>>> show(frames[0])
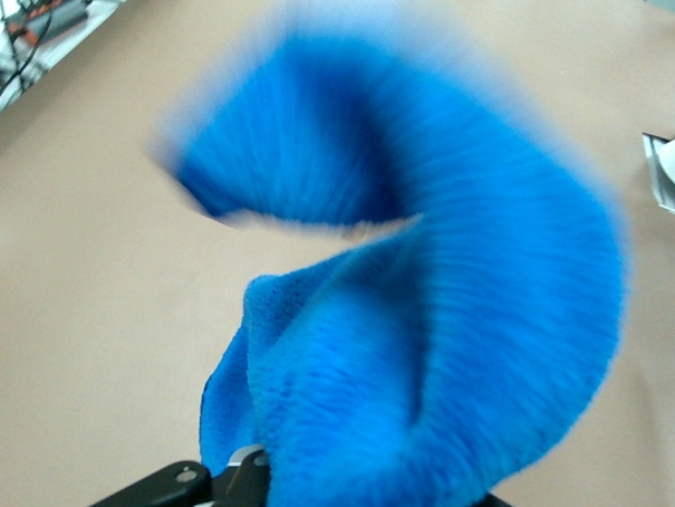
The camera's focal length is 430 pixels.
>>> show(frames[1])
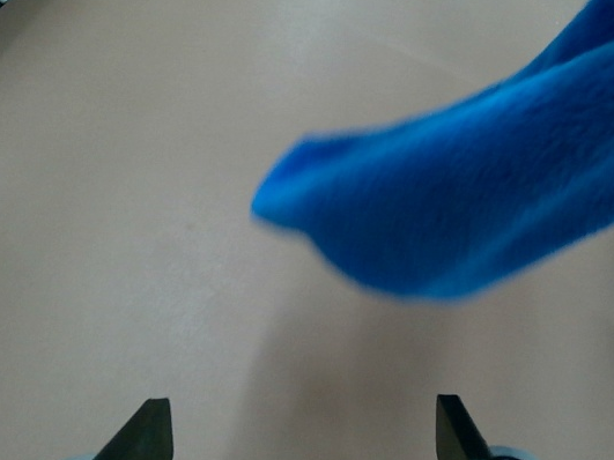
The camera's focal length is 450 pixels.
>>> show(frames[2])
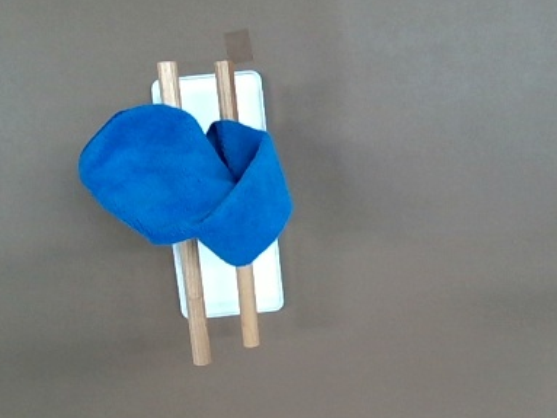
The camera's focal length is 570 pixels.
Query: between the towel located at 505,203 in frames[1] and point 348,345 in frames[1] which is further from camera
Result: point 348,345 in frames[1]
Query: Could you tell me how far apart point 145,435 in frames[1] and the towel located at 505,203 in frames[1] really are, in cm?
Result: 16.0 cm
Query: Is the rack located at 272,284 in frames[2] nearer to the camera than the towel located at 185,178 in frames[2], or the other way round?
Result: the towel
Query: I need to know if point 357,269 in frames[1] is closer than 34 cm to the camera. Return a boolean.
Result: true
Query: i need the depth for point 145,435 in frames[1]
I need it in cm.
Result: 13.2 cm
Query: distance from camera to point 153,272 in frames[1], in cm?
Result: 46.2 cm
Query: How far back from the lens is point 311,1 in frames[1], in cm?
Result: 71.1 cm
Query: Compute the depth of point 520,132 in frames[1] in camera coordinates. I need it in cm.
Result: 17.5 cm
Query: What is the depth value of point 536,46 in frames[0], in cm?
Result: 91.2 cm
